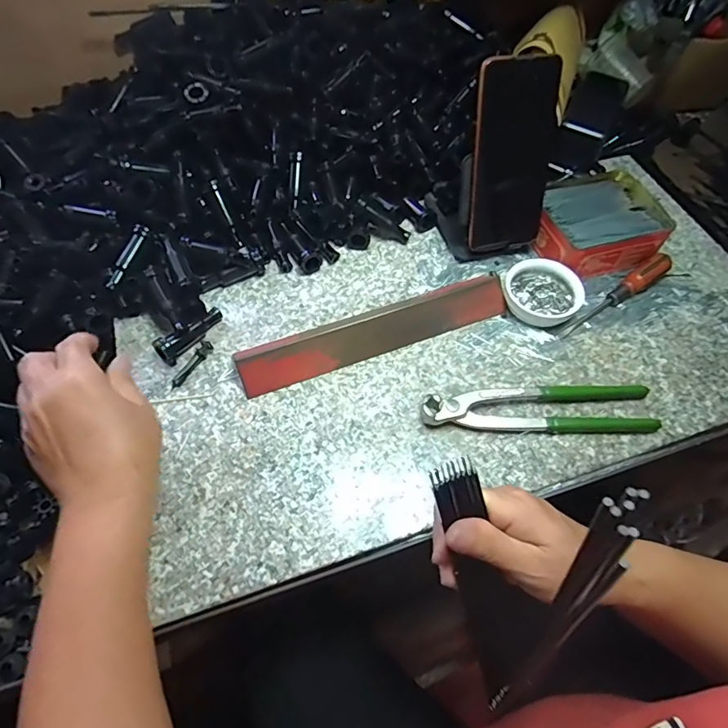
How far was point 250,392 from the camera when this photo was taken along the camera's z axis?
1.382ft

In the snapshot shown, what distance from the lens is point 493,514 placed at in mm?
300

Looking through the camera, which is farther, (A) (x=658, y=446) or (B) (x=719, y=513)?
(B) (x=719, y=513)

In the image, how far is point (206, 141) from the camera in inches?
19.56

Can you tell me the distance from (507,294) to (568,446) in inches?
6.16

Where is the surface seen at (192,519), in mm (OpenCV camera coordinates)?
(-129, 117, 365)

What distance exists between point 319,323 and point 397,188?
19.8 centimetres

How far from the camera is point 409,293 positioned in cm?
49.3

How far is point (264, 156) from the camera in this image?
21.23 inches

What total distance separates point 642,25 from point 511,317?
494mm

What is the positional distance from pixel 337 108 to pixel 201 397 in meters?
0.352

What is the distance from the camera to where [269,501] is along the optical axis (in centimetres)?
37.4

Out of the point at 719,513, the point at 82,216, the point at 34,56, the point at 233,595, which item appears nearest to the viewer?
the point at 233,595

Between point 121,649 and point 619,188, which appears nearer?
point 121,649

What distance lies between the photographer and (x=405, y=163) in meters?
0.543

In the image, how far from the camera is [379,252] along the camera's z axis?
52.3 centimetres

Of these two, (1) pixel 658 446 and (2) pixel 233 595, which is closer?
(2) pixel 233 595

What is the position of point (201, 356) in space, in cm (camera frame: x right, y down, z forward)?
(-14.6, -0.7, 43.7)

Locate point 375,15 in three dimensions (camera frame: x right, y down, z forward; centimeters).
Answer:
(1.3, -40.6, 56.5)

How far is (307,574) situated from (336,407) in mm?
135

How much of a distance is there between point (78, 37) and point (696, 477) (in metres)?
1.106

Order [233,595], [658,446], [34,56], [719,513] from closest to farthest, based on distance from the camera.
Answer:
[233,595] < [658,446] < [34,56] < [719,513]

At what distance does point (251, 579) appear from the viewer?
344mm
